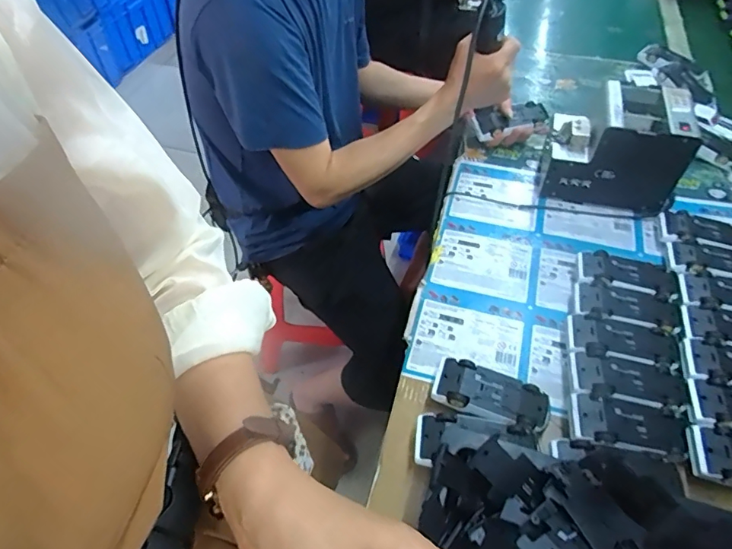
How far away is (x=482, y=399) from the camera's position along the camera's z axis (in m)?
0.53

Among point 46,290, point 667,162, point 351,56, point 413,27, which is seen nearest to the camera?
point 46,290

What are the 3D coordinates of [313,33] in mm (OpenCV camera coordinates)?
(-77, -353, 696)

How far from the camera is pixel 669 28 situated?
1.13m

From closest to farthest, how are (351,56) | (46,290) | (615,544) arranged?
(46,290)
(615,544)
(351,56)

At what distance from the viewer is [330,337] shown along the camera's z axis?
125.4cm

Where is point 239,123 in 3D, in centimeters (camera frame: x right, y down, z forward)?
(-18.3, -21.8, 68.8)

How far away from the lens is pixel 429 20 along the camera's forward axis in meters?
1.39

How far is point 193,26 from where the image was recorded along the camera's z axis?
2.099 feet

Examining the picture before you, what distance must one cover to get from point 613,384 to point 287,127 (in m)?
0.53

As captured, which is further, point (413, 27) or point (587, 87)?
point (413, 27)

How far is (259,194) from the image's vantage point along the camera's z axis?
865 millimetres

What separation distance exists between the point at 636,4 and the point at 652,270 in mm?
977

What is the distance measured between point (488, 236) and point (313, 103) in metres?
0.33

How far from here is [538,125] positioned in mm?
826

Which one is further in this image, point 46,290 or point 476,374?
point 476,374

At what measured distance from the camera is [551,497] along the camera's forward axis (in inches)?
15.42

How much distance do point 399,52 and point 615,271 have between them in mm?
1082

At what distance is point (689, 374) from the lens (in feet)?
1.75

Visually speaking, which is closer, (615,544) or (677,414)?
(615,544)

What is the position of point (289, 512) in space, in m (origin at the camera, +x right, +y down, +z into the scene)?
(-0.035, 0.110, 0.221)

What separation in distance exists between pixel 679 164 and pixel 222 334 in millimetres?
661

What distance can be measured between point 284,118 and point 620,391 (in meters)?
0.55
